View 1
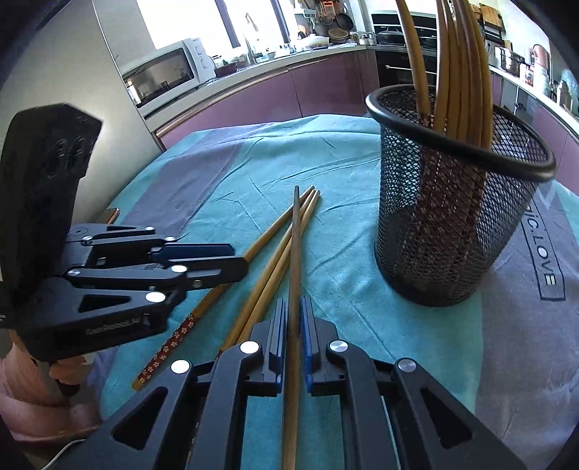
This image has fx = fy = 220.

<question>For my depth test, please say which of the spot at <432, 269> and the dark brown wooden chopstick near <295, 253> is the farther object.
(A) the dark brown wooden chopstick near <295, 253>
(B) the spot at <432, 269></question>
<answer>A</answer>
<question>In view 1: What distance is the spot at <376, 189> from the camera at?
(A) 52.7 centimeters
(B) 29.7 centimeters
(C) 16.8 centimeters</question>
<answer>C</answer>
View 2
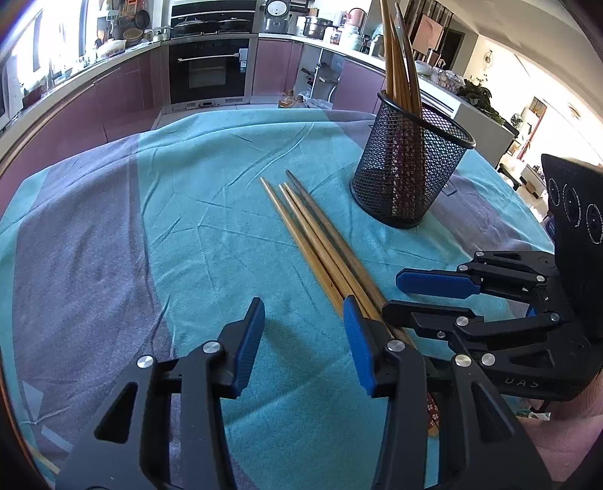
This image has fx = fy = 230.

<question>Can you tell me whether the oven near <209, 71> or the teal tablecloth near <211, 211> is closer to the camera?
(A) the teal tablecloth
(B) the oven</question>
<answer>A</answer>
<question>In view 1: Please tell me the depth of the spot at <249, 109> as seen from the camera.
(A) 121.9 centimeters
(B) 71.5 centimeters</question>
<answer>B</answer>
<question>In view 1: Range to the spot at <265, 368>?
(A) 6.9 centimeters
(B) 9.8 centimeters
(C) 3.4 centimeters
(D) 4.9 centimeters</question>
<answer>A</answer>
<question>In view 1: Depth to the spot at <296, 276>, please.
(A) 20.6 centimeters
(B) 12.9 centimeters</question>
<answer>B</answer>
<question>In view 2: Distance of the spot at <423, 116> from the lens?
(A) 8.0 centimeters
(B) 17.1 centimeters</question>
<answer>B</answer>
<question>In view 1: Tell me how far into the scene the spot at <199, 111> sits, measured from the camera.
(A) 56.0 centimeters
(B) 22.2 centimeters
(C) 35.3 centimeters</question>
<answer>A</answer>
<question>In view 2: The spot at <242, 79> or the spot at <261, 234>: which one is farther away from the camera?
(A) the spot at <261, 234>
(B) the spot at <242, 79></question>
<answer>B</answer>
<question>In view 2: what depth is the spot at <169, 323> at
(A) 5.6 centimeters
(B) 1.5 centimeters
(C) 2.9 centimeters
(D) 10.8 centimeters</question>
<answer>D</answer>
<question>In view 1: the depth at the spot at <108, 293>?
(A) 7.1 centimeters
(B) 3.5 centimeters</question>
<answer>A</answer>
